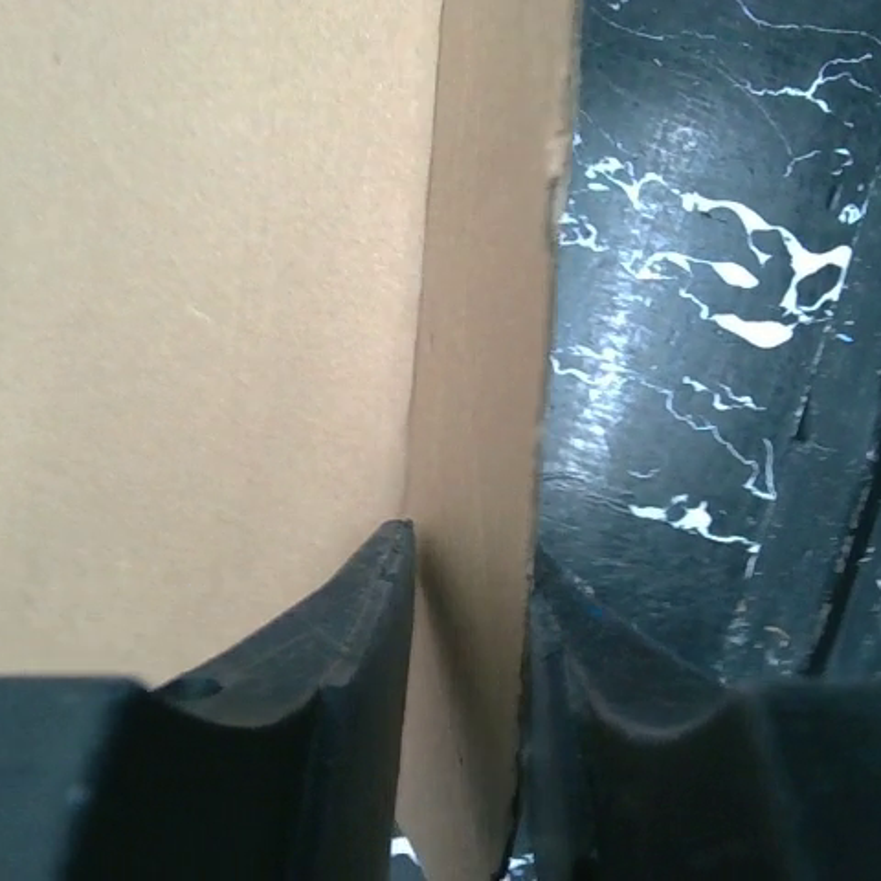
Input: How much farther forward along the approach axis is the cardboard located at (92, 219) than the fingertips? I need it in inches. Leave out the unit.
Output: 4.8
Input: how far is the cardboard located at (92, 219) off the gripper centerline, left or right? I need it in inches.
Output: 4.3 to the left
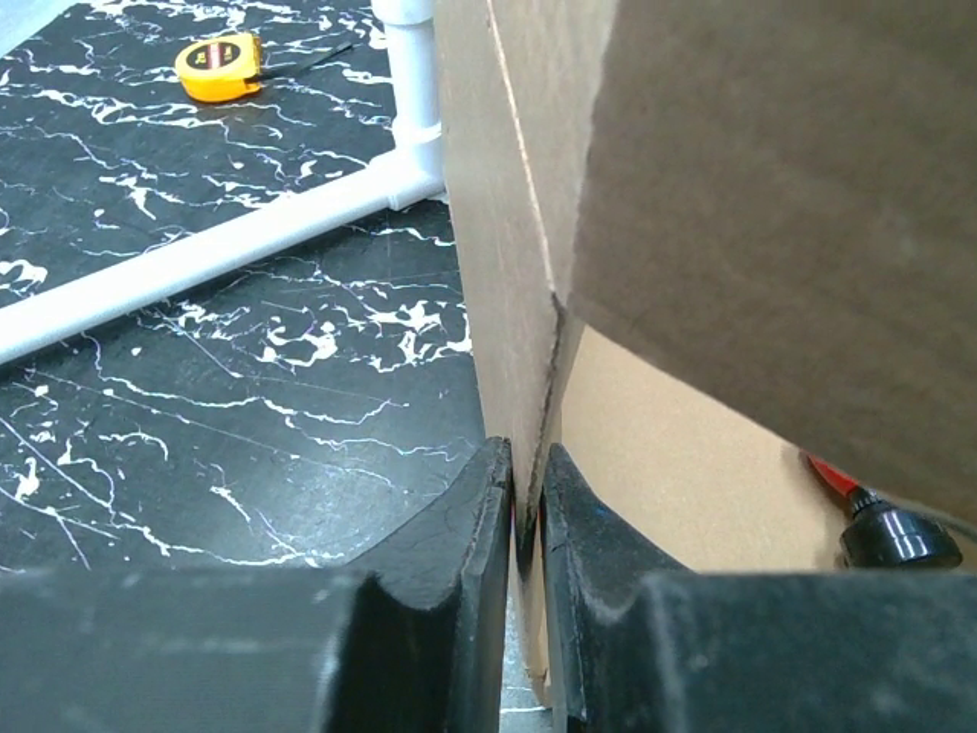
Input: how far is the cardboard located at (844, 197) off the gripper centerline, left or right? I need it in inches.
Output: 1.2 to the right
